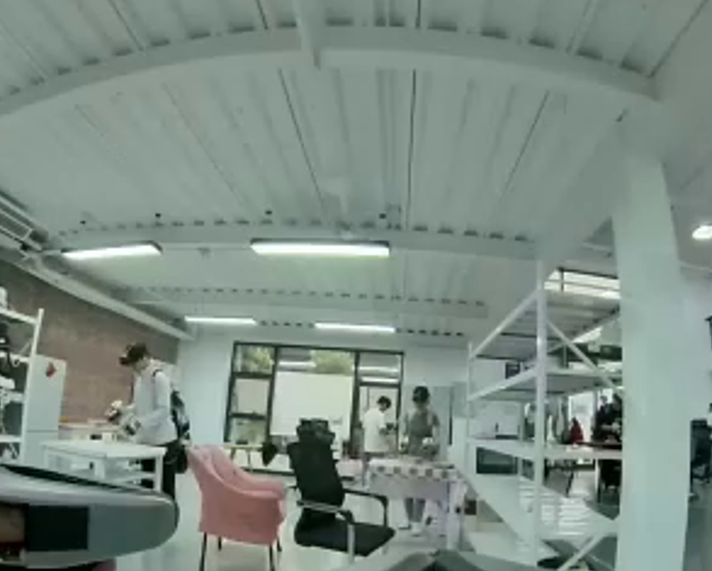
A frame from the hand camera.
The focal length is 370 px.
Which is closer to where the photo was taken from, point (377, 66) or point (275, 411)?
Point (377, 66)
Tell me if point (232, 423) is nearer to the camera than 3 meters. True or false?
False
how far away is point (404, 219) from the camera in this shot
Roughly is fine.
3.4 meters
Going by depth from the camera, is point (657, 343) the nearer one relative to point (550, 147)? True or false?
True
